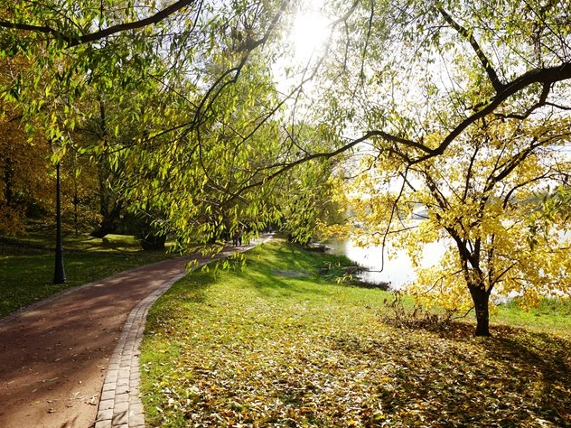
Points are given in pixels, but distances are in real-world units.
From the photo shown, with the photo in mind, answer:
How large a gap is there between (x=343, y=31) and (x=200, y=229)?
395 cm

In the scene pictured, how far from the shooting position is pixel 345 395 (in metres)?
6.41

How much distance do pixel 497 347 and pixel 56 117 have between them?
32.6ft

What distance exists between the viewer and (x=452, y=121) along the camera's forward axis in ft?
27.5

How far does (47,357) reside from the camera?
7.84 meters

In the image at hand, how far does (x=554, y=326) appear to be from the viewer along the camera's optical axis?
14622mm

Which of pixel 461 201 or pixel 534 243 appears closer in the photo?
pixel 534 243

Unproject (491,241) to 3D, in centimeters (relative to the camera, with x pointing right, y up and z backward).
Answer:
(507, -68, -1004)

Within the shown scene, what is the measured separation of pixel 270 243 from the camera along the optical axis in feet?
122

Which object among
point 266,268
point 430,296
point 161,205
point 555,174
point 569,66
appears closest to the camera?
point 569,66

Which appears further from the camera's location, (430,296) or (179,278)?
(179,278)

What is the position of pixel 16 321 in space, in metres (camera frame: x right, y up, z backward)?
(-6.46, -2.60, -10.14)

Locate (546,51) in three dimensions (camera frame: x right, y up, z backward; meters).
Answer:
(3.77, 2.35, -5.86)

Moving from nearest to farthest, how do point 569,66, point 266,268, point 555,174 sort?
point 569,66 < point 555,174 < point 266,268

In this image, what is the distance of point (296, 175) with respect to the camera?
6.35 metres

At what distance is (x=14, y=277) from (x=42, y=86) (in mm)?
13046

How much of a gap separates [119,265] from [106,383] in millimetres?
14331

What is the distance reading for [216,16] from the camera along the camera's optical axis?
16.6 feet

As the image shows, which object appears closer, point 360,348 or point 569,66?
point 569,66

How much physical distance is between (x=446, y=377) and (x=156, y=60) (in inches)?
268

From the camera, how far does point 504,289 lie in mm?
9949

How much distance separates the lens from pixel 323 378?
23.5 ft

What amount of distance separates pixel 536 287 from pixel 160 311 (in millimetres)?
9540
